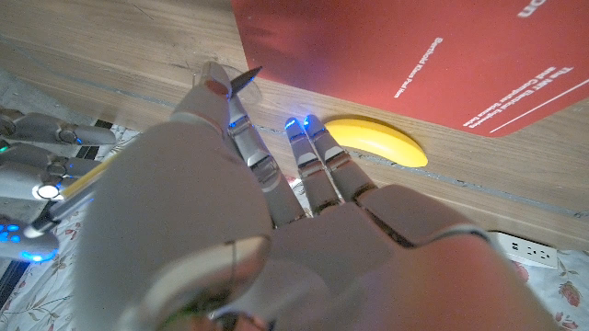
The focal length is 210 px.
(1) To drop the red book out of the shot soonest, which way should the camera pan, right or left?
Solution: left
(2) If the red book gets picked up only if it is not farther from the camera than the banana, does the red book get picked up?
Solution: yes
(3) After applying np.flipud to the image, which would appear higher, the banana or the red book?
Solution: the banana
